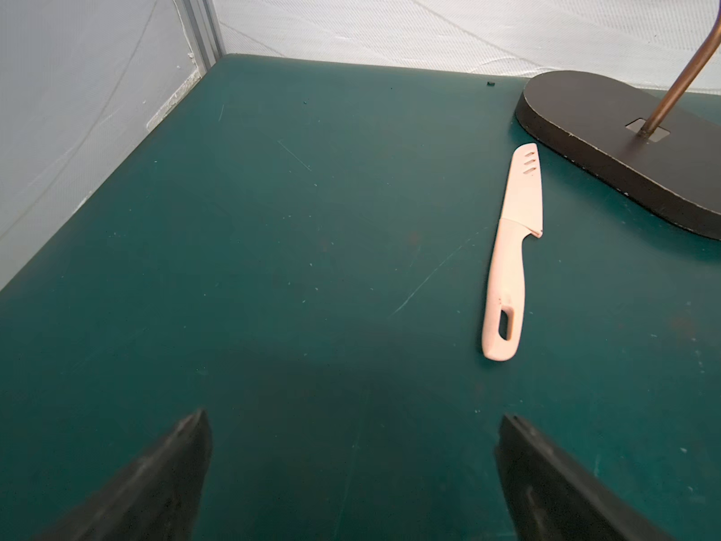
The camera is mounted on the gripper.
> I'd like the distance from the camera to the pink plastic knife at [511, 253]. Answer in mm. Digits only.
201
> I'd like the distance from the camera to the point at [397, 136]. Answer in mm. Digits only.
283
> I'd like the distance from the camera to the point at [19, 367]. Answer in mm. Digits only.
162
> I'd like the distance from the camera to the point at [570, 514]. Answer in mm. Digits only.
68
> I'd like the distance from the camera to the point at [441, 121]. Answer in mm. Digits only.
298
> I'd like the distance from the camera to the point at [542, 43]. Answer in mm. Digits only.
326
